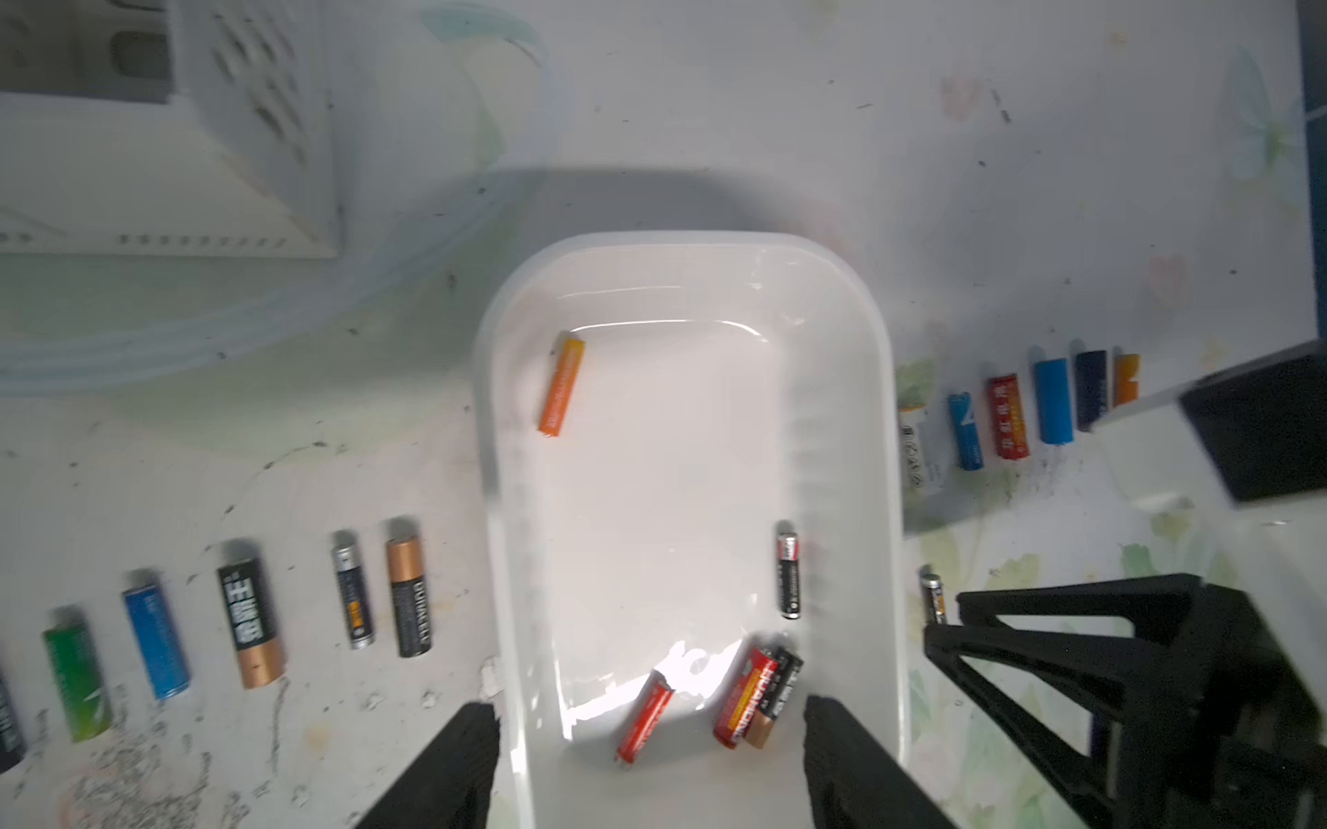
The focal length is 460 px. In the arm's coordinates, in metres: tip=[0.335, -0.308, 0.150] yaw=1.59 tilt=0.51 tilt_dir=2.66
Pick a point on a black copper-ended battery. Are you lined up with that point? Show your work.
Black copper-ended battery: pixel (403, 548)
Where the gripper would land: (579, 545)
Gap right in the image ≈ -0.077 m
Gap up in the image ≈ 0.004 m
Image right, in the arm's axes = (cos(yaw), sin(yaw)) = (cos(1.59), sin(1.59)) = (-0.019, 1.000)
Image up, in the arm's axes = (-sin(yaw), cos(yaw)) = (-1.000, -0.019)
Move = gap right · image right + gap up · image up = -0.077 · (-0.019, 1.000) + 0.004 · (-1.000, -0.019) = (-0.003, -0.077) m
New position = tip + move = (0.335, -0.308) + (-0.003, -0.077) = (0.332, -0.385) m
Distance to move = √((-0.003)² + (-0.077)²) = 0.077 m
Lined up (within 0.02 m)? 0.077 ≥ 0.02, so no
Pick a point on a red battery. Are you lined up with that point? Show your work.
Red battery: pixel (1006, 404)
Where the gripper would land: (579, 545)
Gap right in the image ≈ 0.258 m
Gap up in the image ≈ 0.064 m
Image right, in the arm's axes = (cos(yaw), sin(yaw)) = (cos(1.59), sin(1.59)) = (-0.019, 1.000)
Image up, in the arm's axes = (-sin(yaw), cos(yaw)) = (-1.000, -0.019)
Move = gap right · image right + gap up · image up = 0.258 · (-0.019, 1.000) + 0.064 · (-1.000, -0.019) = (-0.069, 0.257) m
New position = tip + move = (0.335, -0.308) + (-0.069, 0.257) = (0.266, -0.051) m
Distance to move = √((-0.069)² + 0.257²) = 0.266 m
Lined up (within 0.02 m)? 0.266 ≥ 0.02, so no
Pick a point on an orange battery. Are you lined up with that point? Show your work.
Orange battery: pixel (573, 349)
Where the gripper would land: (579, 545)
Gap right in the image ≈ -0.002 m
Gap up in the image ≈ 0.087 m
Image right, in the arm's axes = (cos(yaw), sin(yaw)) = (cos(1.59), sin(1.59)) = (-0.019, 1.000)
Image up, in the arm's axes = (-sin(yaw), cos(yaw)) = (-1.000, -0.019)
Move = gap right · image right + gap up · image up = -0.002 · (-0.019, 1.000) + 0.087 · (-1.000, -0.019) = (-0.087, -0.004) m
New position = tip + move = (0.335, -0.308) + (-0.087, -0.004) = (0.248, -0.312) m
Distance to move = √((-0.087)² + (-0.004)²) = 0.087 m
Lined up (within 0.02 m)? 0.087 ≥ 0.02, so no
